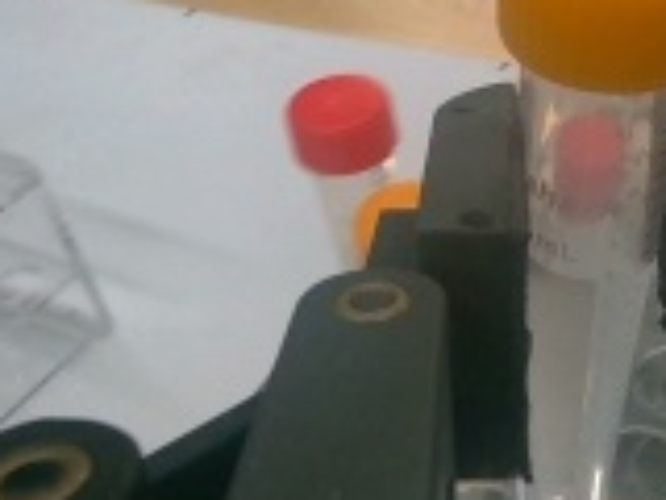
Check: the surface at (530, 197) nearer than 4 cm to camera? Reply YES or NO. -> NO
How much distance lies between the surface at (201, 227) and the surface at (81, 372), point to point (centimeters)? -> 7.8 cm
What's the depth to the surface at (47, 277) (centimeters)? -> 33.3 cm
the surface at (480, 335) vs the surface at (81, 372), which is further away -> the surface at (81, 372)
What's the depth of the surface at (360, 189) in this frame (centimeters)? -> 18.8 cm
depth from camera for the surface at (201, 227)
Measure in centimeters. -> 38.5 cm
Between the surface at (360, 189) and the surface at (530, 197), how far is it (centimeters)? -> 10.4 cm
